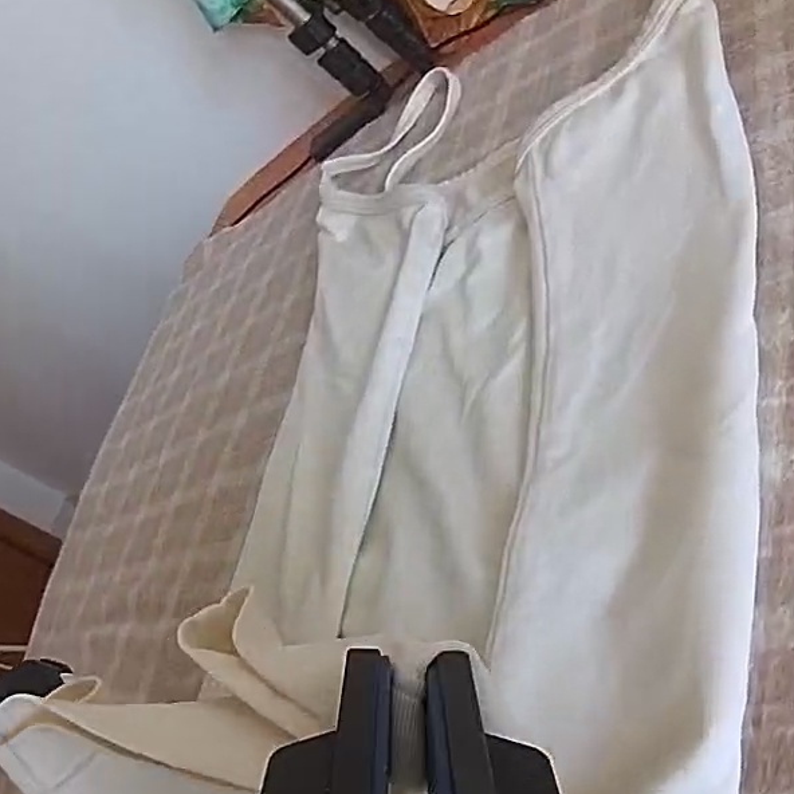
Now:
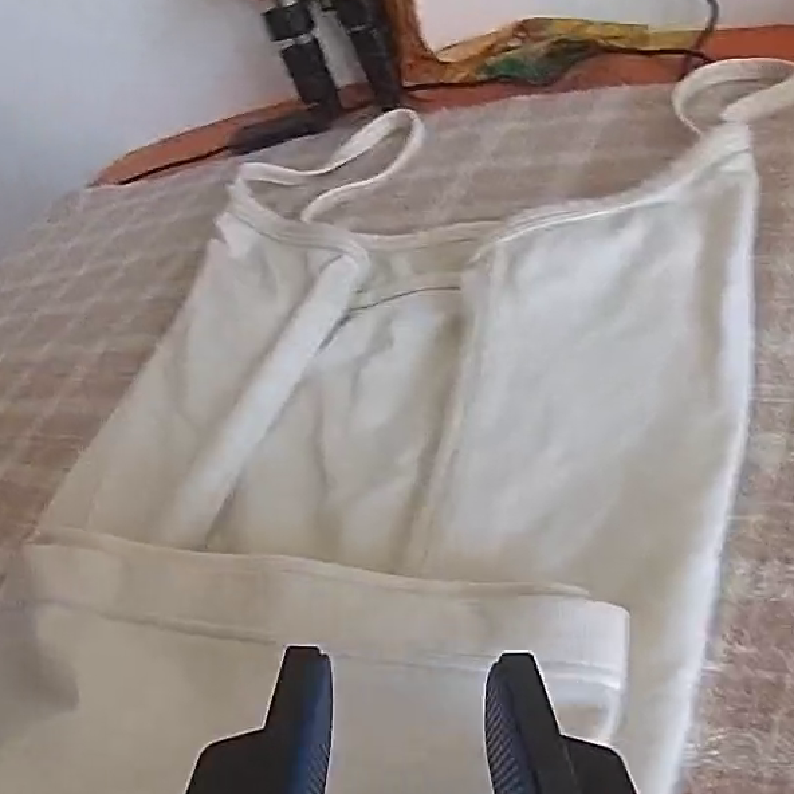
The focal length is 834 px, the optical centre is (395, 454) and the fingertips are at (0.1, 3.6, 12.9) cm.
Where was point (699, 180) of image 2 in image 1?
[668, 29]
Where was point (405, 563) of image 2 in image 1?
[535, 413]
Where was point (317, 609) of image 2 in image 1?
[483, 481]
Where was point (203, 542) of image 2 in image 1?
[384, 468]
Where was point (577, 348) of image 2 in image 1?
[615, 200]
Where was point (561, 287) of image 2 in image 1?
[589, 160]
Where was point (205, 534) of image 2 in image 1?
[384, 461]
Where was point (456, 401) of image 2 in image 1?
[538, 280]
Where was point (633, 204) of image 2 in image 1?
[624, 71]
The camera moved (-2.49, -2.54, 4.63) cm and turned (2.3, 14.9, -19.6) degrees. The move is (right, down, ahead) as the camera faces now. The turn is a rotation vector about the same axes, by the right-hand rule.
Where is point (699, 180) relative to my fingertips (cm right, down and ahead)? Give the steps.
Same point in image 1: (668, 29)
Lens distortion: too large to triangulate
Depth ~ 24.6 cm
Right of the camera ~ 9.8 cm
Down from the camera ~ -8.8 cm
Offset = (right, down, depth) - fingertips = (9.8, -8.8, 24.6) - (0.1, 3.6, 12.9) = (9.7, -12.4, 11.7) cm
Between the fingers? no
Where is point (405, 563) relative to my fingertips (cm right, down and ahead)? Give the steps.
Same point in image 1: (535, 413)
Lens distortion: small
Corrected for the turn = (535, 413) rotated by (-2.3, -14.9, 19.6) degrees = (321, 458)
Shift in y = 458 - 563 = -105 px
Pixels from centre = 458 - 454 = 4 px
Depth = (focal length * move down - pixels from centre * move ahead) / shift = (834 * (-2.54) - 4 * 4.63) / (-105) = (-2118.36 - 18.52) / (-105) = -2136.88 / (-105) = 20.4 cm
Right of the camera = (x - centre x) * depth / focal length = (405 - 395) * 20.4 / 834 = 0.2 cm
Down from the camera = (y - centre y) * depth / focal length = (563 - 454) * 20.4 / 834 = 2.7 cm
Offset = (right, down, depth) - fingertips = (0.2, 2.7, 20.4) - (0.1, 3.6, 12.9) = (0.1, -0.9, 7.5) cm
Between the fingers? no
